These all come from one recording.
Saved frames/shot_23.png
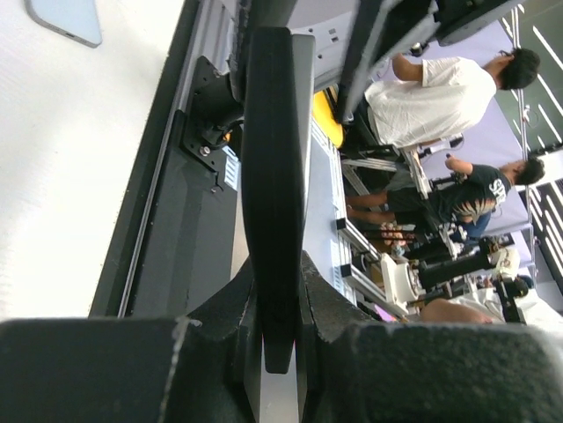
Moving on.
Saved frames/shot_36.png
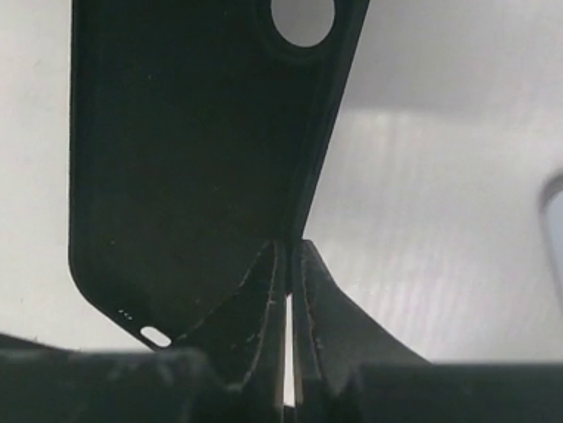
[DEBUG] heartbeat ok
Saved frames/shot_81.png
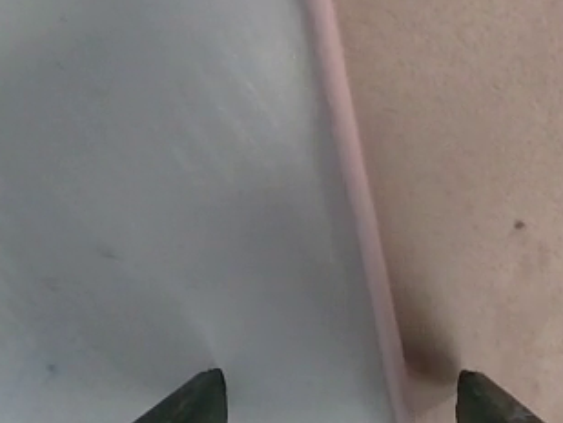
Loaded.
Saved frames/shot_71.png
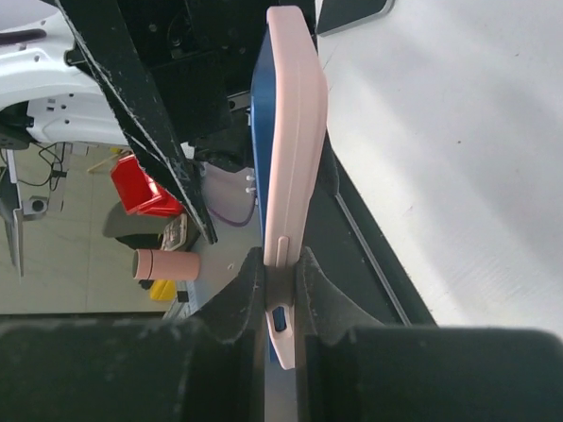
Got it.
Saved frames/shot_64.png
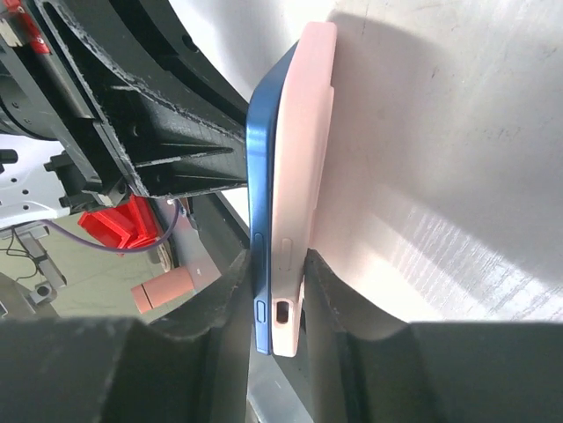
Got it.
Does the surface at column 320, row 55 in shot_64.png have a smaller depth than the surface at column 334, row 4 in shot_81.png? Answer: yes
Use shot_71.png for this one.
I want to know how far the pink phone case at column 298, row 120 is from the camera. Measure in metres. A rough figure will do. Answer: around 0.1 m
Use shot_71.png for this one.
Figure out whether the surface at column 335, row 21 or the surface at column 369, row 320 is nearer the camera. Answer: the surface at column 369, row 320
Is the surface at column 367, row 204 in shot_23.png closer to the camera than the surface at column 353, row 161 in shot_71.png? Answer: no
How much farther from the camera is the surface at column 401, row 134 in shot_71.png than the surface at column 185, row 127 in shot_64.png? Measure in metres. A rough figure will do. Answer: 0.2 m
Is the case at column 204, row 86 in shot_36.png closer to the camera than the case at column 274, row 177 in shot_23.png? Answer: no
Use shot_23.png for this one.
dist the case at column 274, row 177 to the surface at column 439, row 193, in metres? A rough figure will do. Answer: around 3.0 m
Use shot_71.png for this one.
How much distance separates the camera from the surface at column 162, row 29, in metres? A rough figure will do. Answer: around 0.2 m
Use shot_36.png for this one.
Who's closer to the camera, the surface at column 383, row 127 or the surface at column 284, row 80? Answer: the surface at column 284, row 80
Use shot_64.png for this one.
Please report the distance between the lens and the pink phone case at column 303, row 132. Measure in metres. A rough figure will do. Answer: around 0.1 m
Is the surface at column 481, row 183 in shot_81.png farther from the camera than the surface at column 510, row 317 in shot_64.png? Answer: yes
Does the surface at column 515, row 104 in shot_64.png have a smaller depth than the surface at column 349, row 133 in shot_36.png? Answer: yes
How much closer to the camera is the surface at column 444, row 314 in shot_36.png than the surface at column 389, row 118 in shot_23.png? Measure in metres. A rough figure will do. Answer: 1.7 m
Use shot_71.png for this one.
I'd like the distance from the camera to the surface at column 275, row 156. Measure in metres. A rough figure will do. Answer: around 0.1 m
